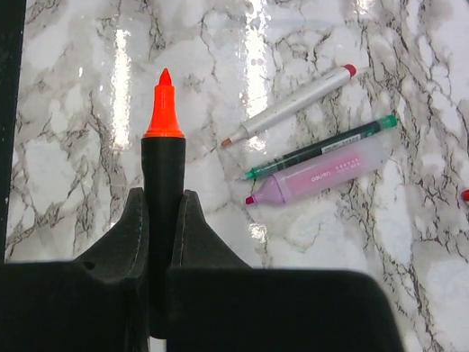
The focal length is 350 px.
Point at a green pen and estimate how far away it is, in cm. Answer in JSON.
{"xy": [365, 130], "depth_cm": 25.2}
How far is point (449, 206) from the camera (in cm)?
25.2
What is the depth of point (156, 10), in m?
0.283
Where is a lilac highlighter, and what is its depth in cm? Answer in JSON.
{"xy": [356, 159], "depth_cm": 24.6}
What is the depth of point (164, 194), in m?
0.128
